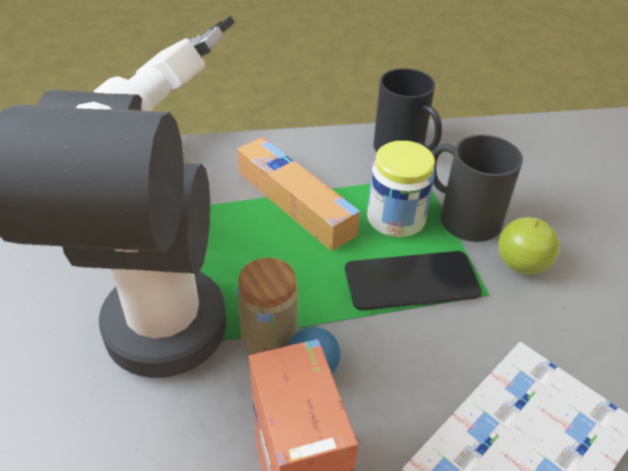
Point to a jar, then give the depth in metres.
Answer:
(267, 304), 0.622 metres

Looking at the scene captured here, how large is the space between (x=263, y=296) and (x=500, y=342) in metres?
0.282

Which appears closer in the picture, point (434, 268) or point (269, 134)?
point (434, 268)

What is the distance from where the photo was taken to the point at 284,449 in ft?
1.487

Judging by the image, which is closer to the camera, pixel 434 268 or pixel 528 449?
pixel 528 449

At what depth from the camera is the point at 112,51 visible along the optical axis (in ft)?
8.615

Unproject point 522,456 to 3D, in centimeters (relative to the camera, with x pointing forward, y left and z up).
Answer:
(60.7, -19.8, -21.1)

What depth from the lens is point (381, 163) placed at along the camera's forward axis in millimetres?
769

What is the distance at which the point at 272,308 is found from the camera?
2.064 feet

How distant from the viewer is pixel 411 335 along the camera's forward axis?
719 mm

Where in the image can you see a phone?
[411,280]

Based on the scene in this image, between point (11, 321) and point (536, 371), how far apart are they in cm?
58.1

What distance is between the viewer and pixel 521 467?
599 mm

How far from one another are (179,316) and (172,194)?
0.207m

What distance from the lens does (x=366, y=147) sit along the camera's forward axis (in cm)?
96.6

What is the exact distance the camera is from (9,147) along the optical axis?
1.391 feet

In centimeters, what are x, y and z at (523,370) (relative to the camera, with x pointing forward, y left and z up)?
(67.6, -22.2, -14.3)

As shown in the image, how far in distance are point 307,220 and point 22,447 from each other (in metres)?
0.408

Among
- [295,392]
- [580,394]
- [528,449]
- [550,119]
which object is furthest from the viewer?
[550,119]
